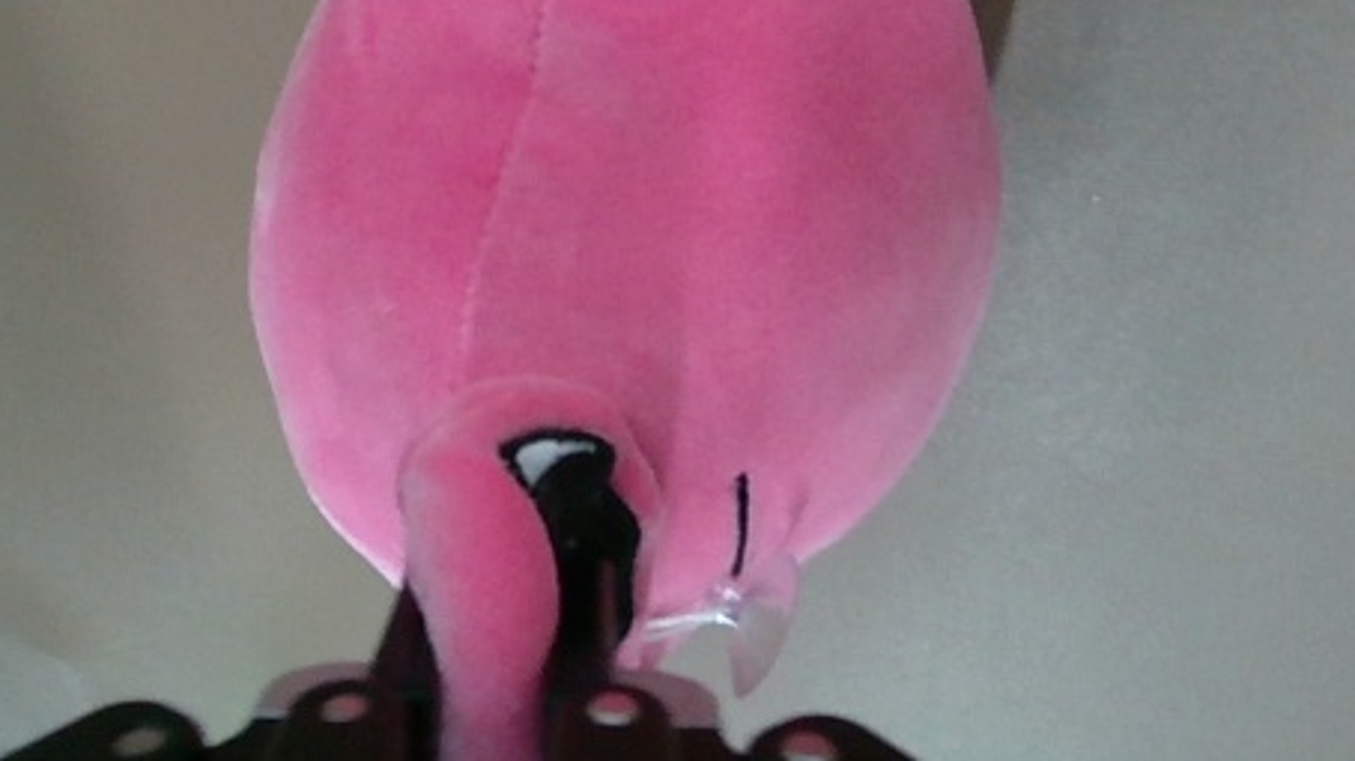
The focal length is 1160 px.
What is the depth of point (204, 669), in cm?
60.8
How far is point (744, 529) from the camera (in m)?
0.173
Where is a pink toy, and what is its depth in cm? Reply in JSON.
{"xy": [634, 171], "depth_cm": 16.3}
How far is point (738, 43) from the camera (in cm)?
16.9
